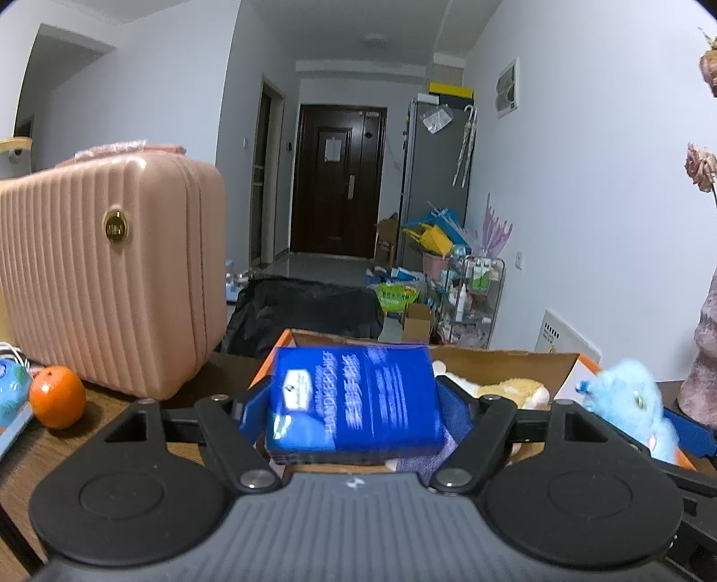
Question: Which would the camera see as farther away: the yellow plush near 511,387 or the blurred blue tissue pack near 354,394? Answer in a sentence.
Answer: The yellow plush sits farther back.

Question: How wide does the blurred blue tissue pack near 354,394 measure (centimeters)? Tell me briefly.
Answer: Something like 6.8 cm.

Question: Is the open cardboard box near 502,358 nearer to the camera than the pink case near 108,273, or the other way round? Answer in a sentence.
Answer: I'd say the pink case.

